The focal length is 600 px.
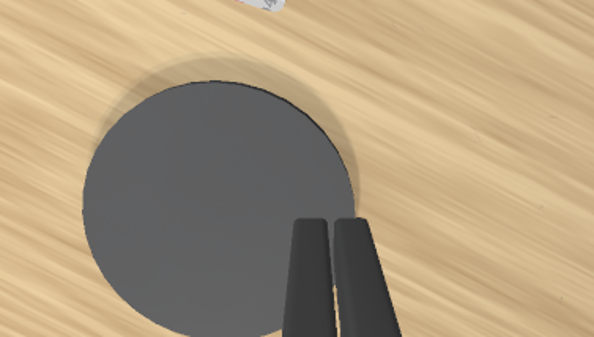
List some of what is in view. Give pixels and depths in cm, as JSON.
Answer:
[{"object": "coaster", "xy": [210, 205], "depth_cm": 19.4}]

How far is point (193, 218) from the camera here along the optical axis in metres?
0.20

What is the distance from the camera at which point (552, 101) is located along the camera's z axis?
183 millimetres

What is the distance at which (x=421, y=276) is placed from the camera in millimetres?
204

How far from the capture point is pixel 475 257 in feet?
0.66

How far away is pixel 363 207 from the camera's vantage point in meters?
0.20

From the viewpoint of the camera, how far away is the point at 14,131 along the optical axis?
0.634ft

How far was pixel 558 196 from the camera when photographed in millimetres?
193
